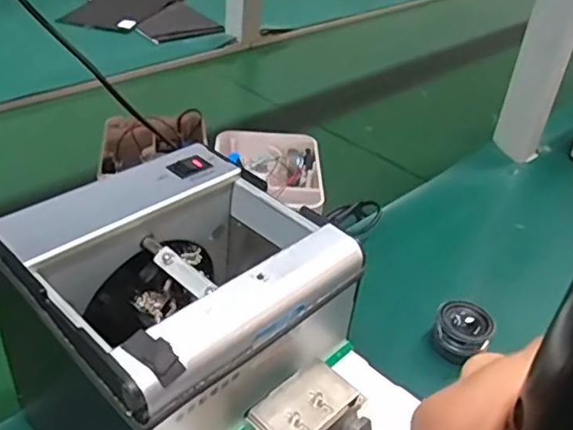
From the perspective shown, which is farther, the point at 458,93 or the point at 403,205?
the point at 458,93

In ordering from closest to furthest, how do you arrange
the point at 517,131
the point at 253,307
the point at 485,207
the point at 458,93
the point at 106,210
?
the point at 253,307 < the point at 106,210 < the point at 485,207 < the point at 517,131 < the point at 458,93

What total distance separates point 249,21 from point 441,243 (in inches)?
17.83

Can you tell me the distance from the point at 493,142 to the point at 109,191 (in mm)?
487

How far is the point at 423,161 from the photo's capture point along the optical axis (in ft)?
2.741

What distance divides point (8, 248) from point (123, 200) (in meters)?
0.059

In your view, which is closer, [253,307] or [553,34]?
[253,307]

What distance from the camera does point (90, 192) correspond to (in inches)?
11.56

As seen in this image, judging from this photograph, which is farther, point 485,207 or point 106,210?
point 485,207

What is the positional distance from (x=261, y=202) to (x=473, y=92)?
566mm

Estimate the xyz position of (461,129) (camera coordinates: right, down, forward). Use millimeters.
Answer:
(237, -116, 824)

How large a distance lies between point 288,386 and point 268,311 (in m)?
0.038

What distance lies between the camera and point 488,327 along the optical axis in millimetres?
423

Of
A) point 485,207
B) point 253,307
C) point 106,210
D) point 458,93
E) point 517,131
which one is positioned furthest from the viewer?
point 458,93

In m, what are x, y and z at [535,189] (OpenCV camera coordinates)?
(0.237, -0.024, 0.578)

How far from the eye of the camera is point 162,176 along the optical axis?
311 millimetres

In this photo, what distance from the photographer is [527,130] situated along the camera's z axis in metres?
0.650

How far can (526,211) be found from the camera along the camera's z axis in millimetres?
558

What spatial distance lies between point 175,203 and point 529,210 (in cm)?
37.9

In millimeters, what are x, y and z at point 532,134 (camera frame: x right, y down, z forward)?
(263, -86, 652)

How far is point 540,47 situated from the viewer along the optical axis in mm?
594

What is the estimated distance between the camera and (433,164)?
84.4 centimetres

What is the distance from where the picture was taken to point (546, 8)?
0.565 meters
